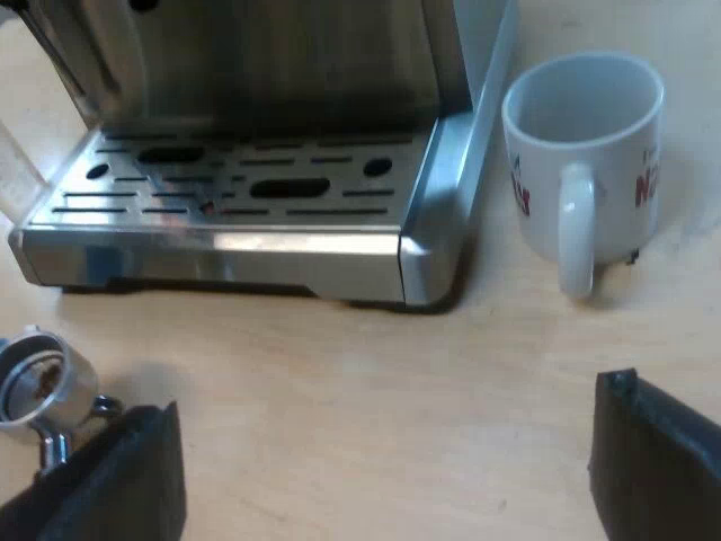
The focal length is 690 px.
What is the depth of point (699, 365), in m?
0.350
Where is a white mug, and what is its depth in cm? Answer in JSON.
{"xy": [587, 158], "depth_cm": 34.4}
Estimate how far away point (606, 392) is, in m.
0.100
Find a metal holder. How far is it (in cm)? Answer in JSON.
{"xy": [34, 383], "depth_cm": 39.7}
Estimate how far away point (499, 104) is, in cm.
52.3
